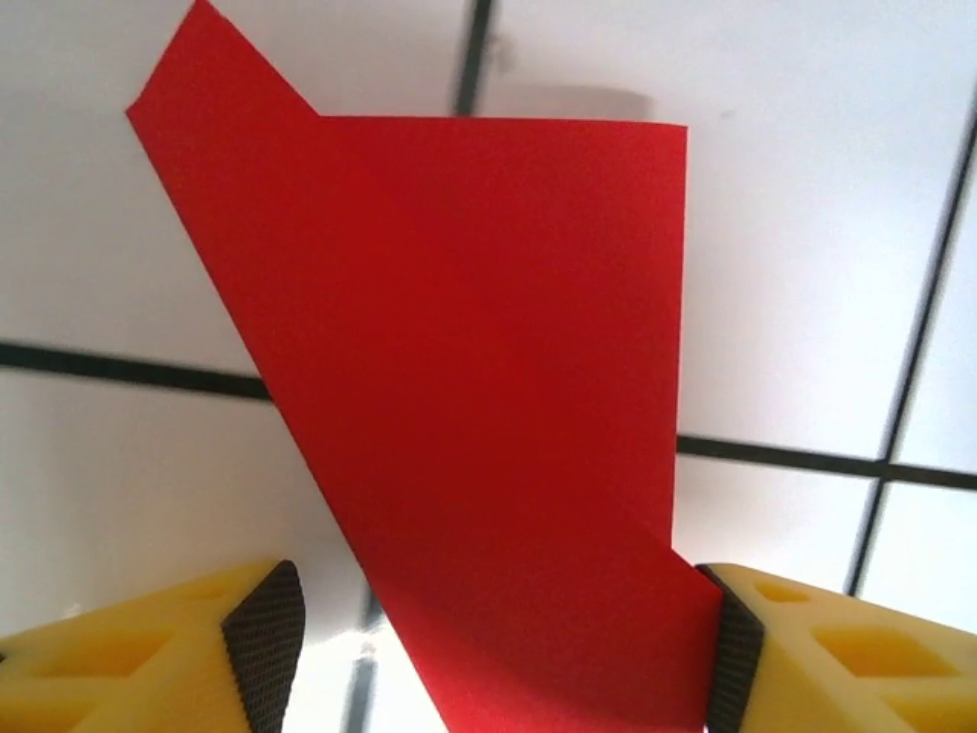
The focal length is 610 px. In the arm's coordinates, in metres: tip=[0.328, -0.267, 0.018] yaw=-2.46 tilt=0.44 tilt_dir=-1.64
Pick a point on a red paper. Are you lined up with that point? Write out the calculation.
Red paper: pixel (449, 290)
Where the gripper would land: (494, 590)
Gap right in the picture ≈ -0.005 m
Gap up in the picture ≈ 0.046 m
Picture right, in the arm's axes = (cos(yaw), sin(yaw)) = (cos(-2.46), sin(-2.46)) = (-0.777, -0.630)
Picture up, in the arm's axes = (-sin(yaw), cos(yaw)) = (0.630, -0.777)
Move = gap right × picture right + gap up × picture up = -0.005 × (-0.777, -0.630) + 0.046 × (0.630, -0.777) = (0.033, -0.033) m
Target = tip + move = (0.328, -0.267) + (0.033, -0.033) = (0.361, -0.300) m
Distance to move = √(0.033² + (-0.033)²) = 0.047 m
Lined up (within 0.02 m)? 0.047 ≥ 0.02, so no
